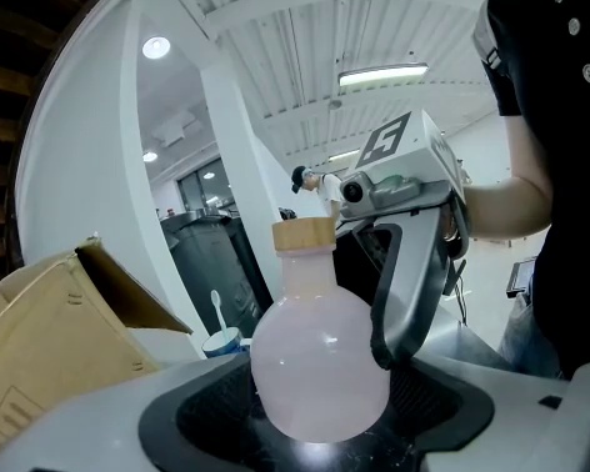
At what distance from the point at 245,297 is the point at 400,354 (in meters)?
1.11

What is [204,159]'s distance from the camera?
21.698 ft

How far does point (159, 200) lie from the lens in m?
6.81

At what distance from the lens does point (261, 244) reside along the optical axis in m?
1.37

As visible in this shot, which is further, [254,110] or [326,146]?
[326,146]

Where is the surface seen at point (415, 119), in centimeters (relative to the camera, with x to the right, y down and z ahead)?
(8.8, -9.2, 11.6)

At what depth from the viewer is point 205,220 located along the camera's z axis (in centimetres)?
98.2

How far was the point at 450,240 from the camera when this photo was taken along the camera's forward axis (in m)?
0.11

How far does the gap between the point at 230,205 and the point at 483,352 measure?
23.707 feet

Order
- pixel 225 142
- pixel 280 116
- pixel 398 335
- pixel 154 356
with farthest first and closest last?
1. pixel 280 116
2. pixel 225 142
3. pixel 154 356
4. pixel 398 335

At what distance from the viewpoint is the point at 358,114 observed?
11.185 ft

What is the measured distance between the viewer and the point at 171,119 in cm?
447.6

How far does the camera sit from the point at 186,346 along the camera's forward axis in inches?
21.75

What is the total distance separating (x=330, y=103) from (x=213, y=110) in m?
1.71

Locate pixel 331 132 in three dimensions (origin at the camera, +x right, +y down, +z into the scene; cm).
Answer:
(80.7, -243.6, 413.2)

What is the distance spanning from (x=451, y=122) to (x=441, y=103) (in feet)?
6.12

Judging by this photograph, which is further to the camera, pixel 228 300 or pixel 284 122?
pixel 284 122

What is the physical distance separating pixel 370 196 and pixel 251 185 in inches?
51.13

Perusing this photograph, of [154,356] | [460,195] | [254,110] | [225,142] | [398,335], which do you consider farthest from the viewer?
[254,110]

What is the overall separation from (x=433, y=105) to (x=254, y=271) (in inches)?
196.39

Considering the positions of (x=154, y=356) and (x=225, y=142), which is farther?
(x=225, y=142)

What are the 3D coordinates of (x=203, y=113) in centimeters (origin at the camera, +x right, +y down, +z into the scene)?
(-267.4, -353.7, 480.6)

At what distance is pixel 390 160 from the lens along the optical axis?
0.12m
